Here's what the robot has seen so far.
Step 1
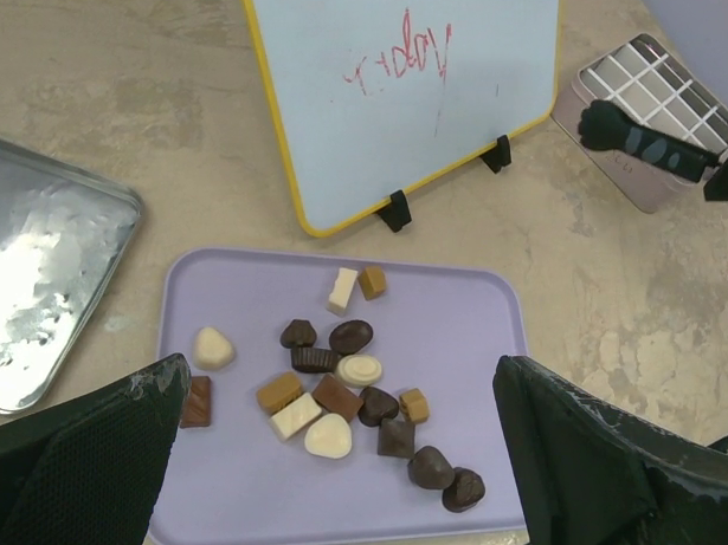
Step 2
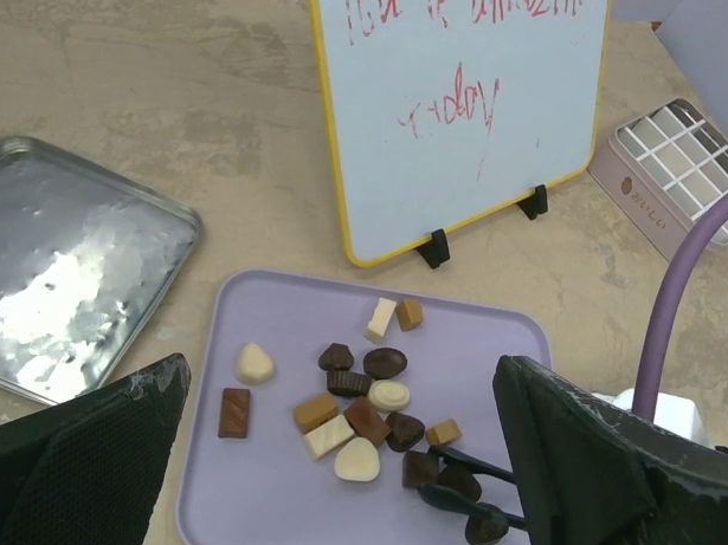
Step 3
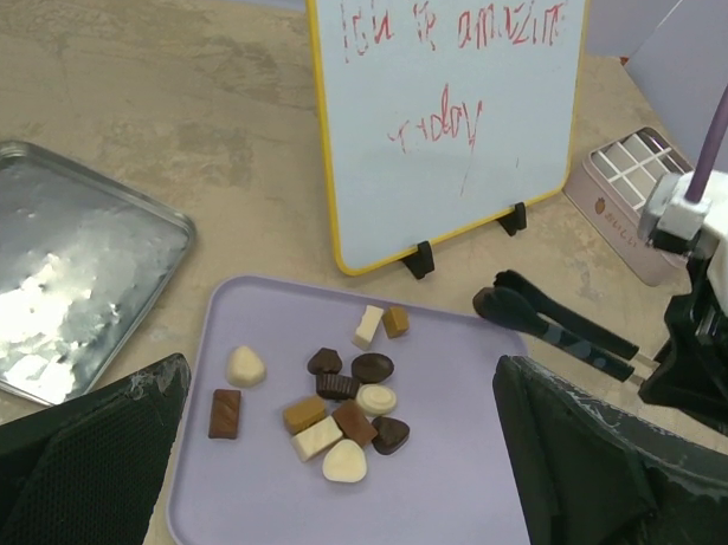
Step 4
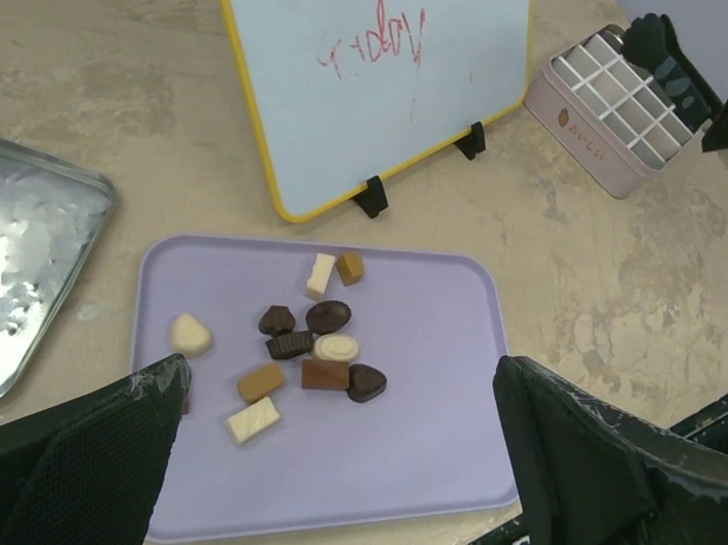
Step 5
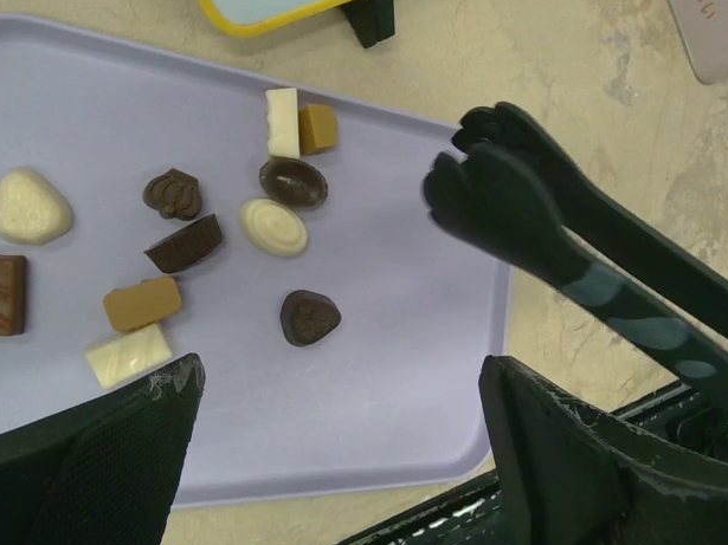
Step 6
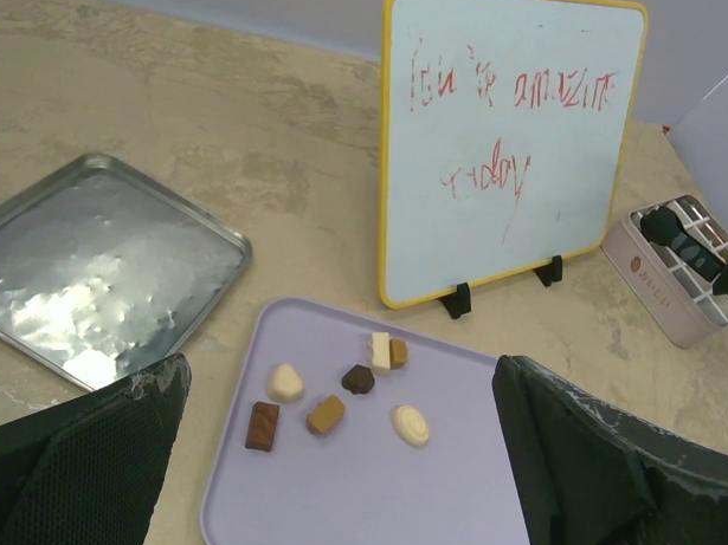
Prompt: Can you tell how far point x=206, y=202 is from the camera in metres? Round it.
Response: 0.51 meters

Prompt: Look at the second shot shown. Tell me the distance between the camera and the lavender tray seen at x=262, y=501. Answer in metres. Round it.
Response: 0.36 meters

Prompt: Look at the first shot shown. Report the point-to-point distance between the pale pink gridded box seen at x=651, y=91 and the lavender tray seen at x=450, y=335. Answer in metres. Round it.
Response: 0.41 meters

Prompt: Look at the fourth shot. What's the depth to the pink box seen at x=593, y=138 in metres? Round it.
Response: 0.58 meters

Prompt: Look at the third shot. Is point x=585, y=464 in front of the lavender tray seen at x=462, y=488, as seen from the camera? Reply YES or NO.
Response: YES

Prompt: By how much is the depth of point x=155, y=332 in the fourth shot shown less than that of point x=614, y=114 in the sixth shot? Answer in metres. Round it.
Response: 0.19 meters

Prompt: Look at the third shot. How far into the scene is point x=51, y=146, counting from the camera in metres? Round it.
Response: 0.46 meters

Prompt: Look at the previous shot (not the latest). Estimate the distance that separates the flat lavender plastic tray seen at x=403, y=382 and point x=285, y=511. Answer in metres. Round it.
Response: 0.10 meters

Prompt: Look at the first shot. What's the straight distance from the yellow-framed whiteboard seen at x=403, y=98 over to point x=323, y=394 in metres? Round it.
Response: 0.25 meters

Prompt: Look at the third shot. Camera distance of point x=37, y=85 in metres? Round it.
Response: 0.49 meters

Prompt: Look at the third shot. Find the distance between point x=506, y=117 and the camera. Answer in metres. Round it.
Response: 0.52 meters

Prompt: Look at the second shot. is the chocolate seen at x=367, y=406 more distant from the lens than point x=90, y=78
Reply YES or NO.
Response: NO

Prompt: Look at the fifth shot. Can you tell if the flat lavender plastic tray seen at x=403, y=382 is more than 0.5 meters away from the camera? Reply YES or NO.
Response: NO

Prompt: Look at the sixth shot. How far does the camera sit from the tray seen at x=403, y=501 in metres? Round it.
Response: 0.41 meters

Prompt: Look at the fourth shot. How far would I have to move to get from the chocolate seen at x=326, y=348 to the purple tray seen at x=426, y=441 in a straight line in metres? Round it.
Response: 0.11 meters

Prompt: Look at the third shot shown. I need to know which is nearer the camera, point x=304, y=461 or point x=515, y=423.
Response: point x=515, y=423

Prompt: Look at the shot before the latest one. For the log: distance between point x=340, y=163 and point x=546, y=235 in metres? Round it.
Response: 0.17 meters

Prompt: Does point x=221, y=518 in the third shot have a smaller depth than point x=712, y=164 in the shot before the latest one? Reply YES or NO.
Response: YES

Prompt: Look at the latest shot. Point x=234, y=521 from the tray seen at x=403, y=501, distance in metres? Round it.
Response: 0.13 meters

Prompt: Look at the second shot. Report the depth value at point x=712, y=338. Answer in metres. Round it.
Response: 0.55 meters

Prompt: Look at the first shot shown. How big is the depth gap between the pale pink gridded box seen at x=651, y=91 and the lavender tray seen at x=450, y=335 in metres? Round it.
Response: 0.15 meters

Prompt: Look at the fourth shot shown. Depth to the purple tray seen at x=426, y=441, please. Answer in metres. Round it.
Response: 0.40 meters

